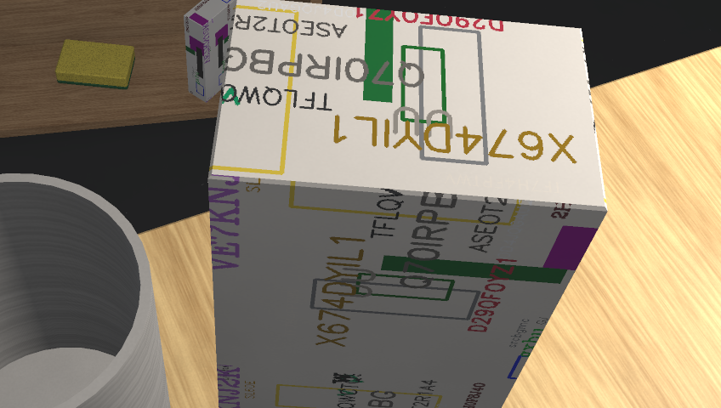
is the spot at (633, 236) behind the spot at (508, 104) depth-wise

Yes.

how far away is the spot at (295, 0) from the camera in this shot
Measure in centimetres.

Approximately 157 cm.

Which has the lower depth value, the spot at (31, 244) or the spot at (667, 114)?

The spot at (31, 244).

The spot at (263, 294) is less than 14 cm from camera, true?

No.

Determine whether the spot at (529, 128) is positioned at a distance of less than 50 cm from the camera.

Yes.

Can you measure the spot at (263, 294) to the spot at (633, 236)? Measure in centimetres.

Approximately 21 cm.

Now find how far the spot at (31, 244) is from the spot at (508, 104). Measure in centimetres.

Approximately 16 cm.

